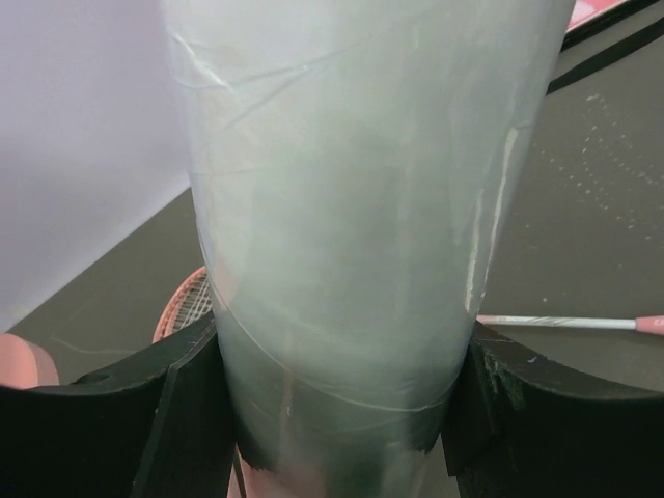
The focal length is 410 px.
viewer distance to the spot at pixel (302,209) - 6.1 centimeters
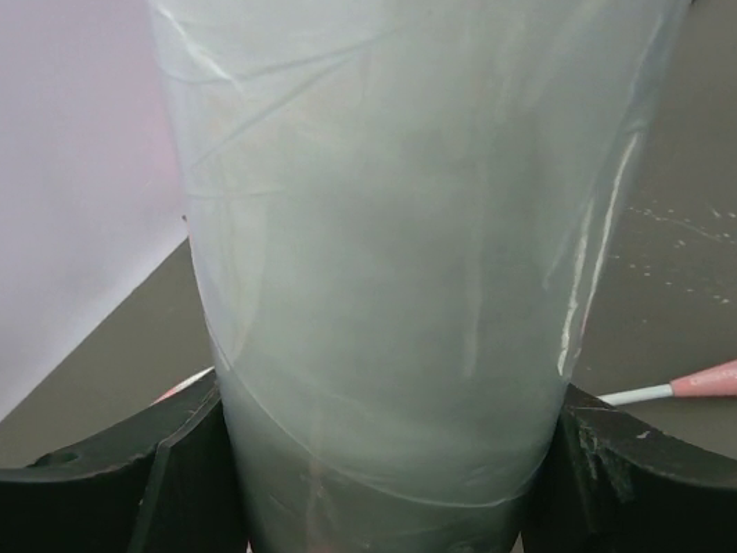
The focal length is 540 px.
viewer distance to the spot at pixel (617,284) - 37.8 centimeters
